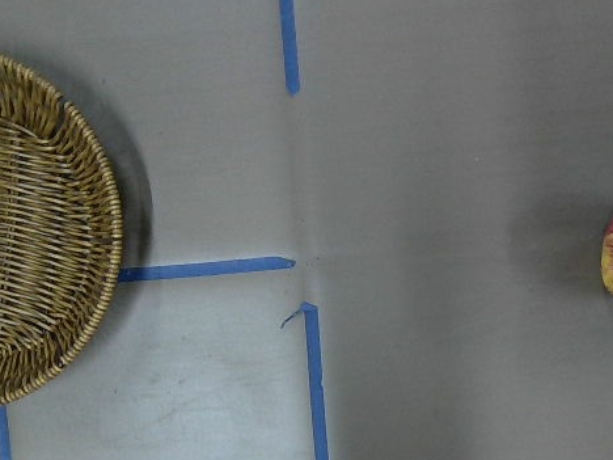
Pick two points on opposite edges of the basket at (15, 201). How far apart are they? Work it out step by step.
Actual size ~ 21.9 cm
Opposite edges: (15, 62), (15, 399)
Size in the image = 399 - 62 = 337 px
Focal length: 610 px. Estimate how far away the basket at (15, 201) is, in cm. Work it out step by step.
Depth = focal length * actual size / size in the image = 610 * 21.9 / 337 = 39.6 cm
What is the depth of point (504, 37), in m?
0.426
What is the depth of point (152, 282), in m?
0.441
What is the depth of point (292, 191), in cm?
43.6
